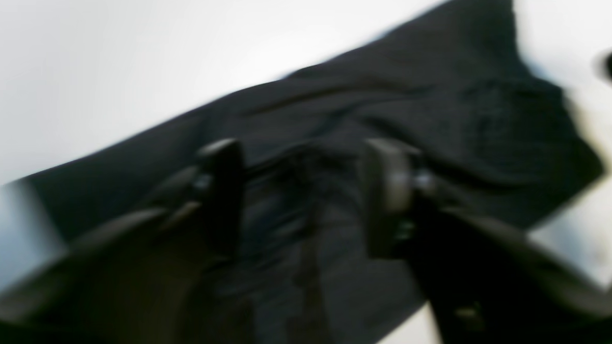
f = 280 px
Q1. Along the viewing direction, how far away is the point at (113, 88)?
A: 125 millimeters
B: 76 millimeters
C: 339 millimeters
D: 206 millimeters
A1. D

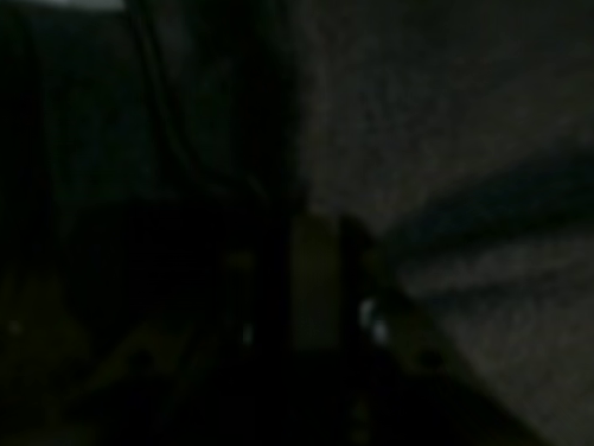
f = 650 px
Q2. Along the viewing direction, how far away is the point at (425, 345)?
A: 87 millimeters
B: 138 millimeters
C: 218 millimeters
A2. A

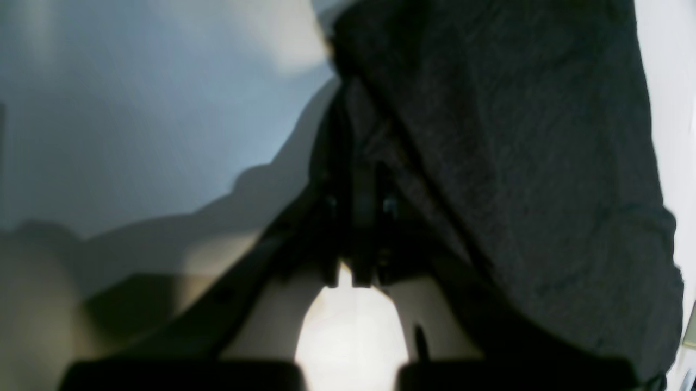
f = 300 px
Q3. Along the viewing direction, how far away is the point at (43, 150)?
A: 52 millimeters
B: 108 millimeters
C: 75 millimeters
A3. C

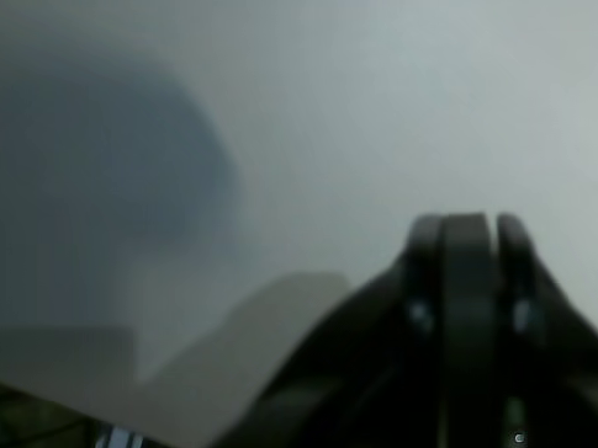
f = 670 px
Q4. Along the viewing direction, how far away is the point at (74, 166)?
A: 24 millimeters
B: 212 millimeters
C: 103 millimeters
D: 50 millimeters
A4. B

